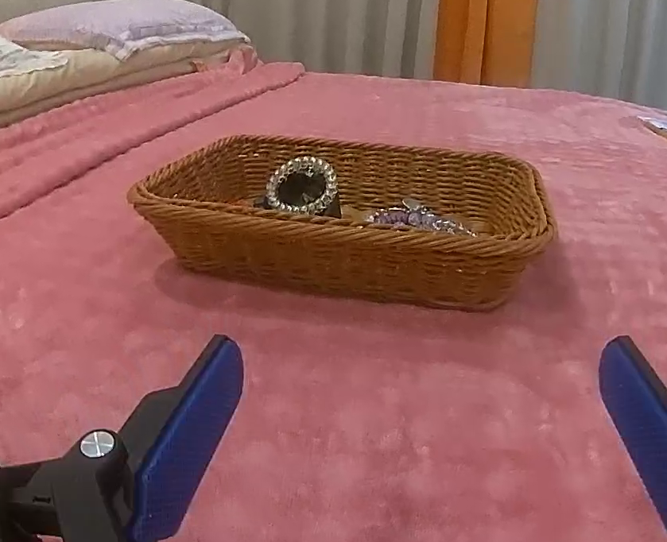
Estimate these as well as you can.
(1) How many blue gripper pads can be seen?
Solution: Two
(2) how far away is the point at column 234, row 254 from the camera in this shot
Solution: Roughly 32.6 centimeters from the viewpoint.
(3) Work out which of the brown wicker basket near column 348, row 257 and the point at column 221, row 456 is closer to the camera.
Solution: The point at column 221, row 456 is the nearer one.
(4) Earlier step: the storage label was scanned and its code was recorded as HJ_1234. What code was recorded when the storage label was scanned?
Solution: HJ_1234
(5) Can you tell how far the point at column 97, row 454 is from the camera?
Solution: Approximately 7.7 centimeters.
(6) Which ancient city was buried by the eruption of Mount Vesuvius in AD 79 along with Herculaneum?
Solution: Pompeii was buried by the eruption along with Herculaneum.
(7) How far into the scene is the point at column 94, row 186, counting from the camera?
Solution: About 51.2 centimeters from the camera.
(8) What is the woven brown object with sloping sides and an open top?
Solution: A wicker basket
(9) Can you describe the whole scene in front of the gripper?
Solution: A brown woven container holding what looks like jewellery sits on a plush pink blanket. Folded bedding with a pale pillow on top is at the back left, and grey curtains hang behind. Two blue-padded gripper fingers reach in from the bottom of the view.
